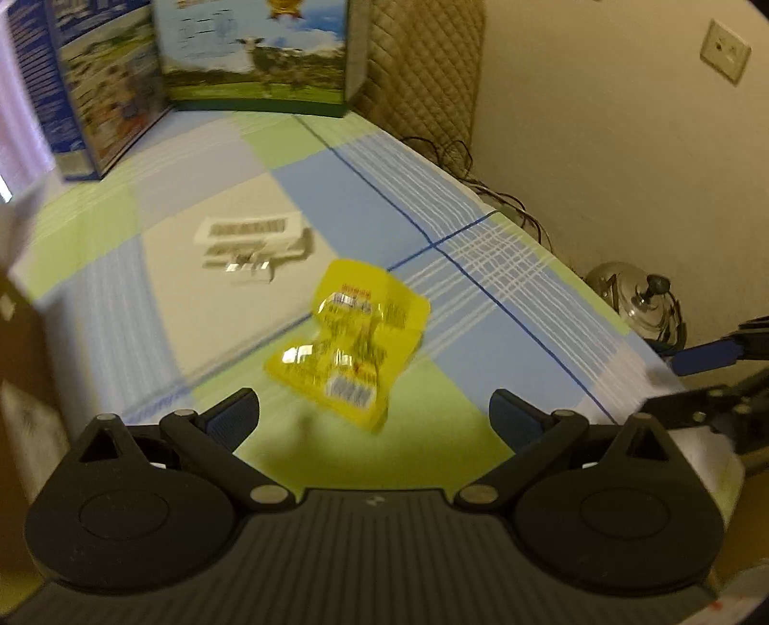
<question>Verify: width of the crinkled yellow snack packet at (353, 342) > 5in?</question>
<answer>No.</answer>
<question>i need the depth for the quilted chair at (423, 63)</question>
<answer>Around 23.3in.</answer>
<question>Please tell me the depth of the small white blister pack at (250, 241) as seen from the camera.</question>
<answer>Around 9.6in.</answer>
